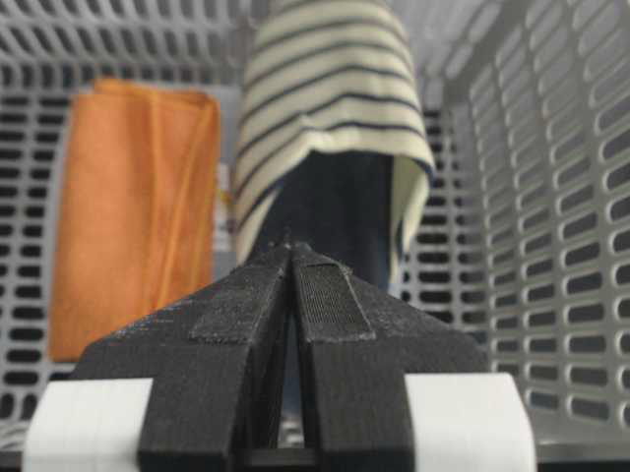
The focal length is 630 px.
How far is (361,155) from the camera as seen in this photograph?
0.350m

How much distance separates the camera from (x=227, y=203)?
14.64 inches

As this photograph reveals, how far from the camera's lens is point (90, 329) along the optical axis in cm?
32.9

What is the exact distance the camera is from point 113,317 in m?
0.330

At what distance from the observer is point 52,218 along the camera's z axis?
0.389 metres

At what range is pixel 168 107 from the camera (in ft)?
1.212

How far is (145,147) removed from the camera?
36.0 centimetres
